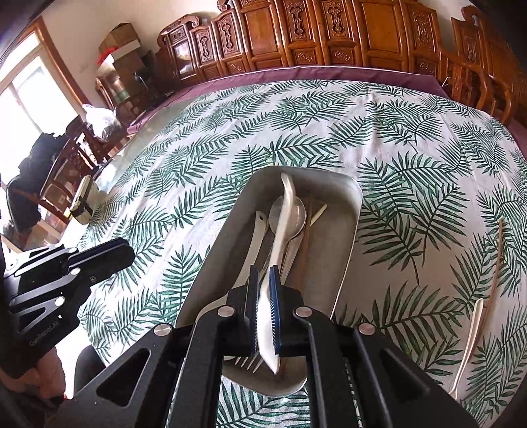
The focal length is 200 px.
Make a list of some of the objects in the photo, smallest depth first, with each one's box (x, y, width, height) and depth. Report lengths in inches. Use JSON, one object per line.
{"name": "wooden chopstick", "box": [288, 197, 26, 94], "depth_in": 7.9}
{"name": "gray metal tray", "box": [176, 166, 186, 231], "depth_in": 8.4}
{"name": "metal spoon", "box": [259, 196, 48, 85], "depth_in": 8.5}
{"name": "wooden chair", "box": [115, 91, 40, 37], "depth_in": 48.0}

